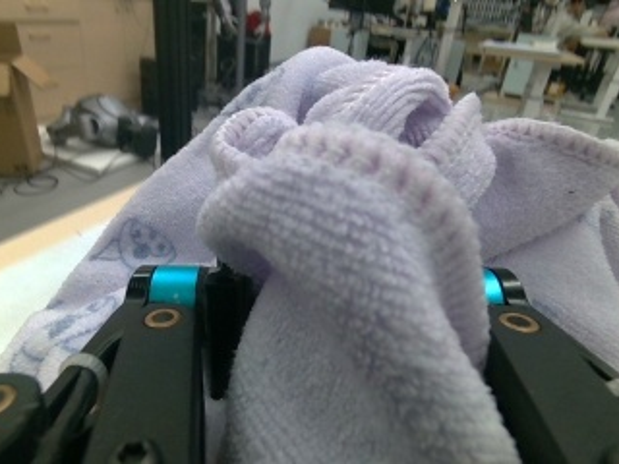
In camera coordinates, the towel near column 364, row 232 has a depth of six centimetres.
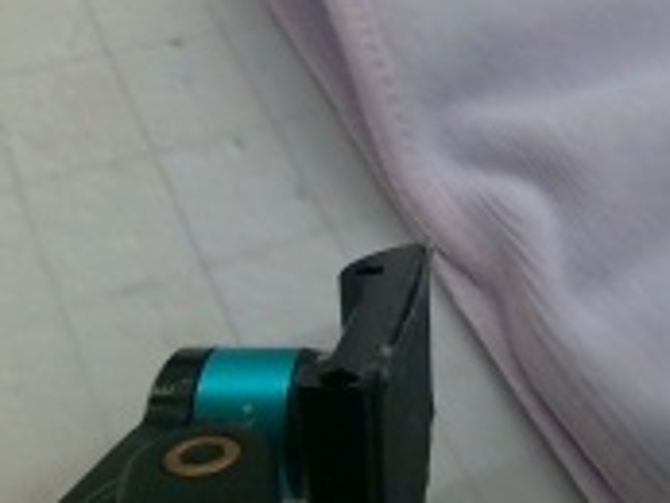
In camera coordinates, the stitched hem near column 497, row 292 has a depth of twelve centimetres.
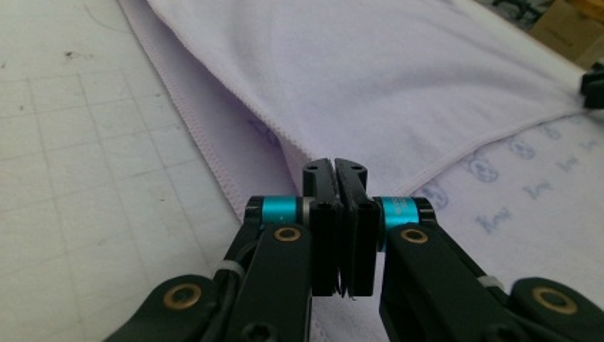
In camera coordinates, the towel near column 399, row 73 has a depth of twenty-four centimetres.
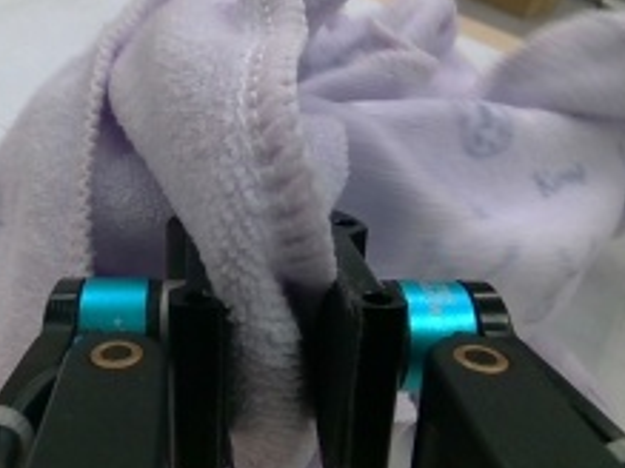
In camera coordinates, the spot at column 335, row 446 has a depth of eight centimetres.
